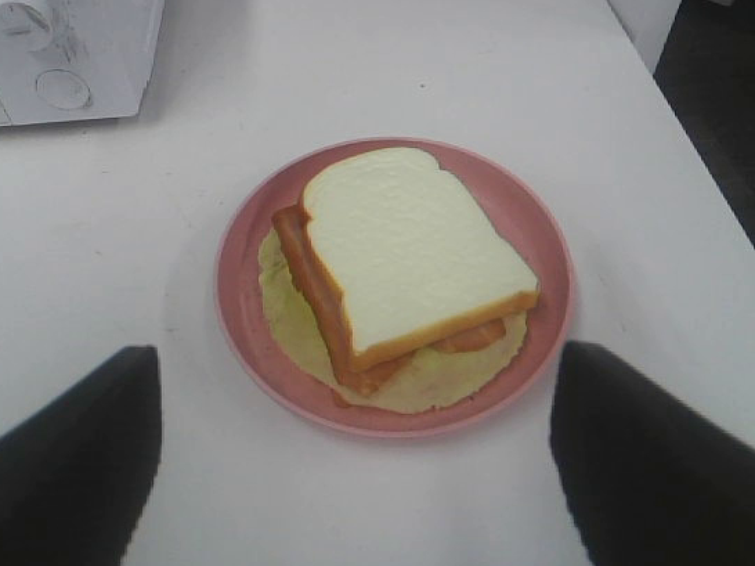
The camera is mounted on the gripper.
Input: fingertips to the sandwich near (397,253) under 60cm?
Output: yes
